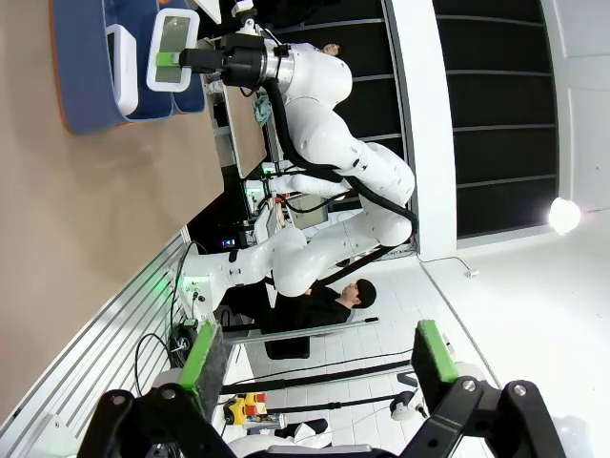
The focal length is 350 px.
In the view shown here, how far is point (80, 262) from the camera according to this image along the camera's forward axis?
38.4cm

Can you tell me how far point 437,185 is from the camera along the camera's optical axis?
13.147ft

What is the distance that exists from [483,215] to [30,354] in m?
4.72

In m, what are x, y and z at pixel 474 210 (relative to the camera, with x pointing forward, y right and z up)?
(4.134, 2.222, 0.311)

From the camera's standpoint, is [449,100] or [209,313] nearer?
[209,313]

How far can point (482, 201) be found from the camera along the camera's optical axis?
4.09m

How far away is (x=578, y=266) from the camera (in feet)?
10.33

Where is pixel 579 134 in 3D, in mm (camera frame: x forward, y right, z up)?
(3204, 3461, 1255)

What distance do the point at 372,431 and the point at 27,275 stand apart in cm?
247.7

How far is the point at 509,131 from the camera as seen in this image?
375.3 centimetres

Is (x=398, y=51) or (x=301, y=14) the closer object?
(x=301, y=14)

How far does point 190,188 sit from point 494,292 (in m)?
3.47

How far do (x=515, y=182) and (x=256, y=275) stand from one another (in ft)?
13.93

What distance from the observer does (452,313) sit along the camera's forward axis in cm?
320.3

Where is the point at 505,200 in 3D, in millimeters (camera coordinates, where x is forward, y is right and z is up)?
(4073, 2700, 446)

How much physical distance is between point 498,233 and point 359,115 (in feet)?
8.01

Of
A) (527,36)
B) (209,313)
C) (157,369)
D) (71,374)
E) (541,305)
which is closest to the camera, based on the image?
(71,374)

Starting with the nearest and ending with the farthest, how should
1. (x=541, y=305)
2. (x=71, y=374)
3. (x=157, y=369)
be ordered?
(x=71, y=374), (x=157, y=369), (x=541, y=305)

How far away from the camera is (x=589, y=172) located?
3164 mm

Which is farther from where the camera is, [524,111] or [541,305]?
[524,111]

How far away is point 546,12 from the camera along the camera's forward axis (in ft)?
9.97

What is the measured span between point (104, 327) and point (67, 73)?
1.610ft

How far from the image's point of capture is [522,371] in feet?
7.45
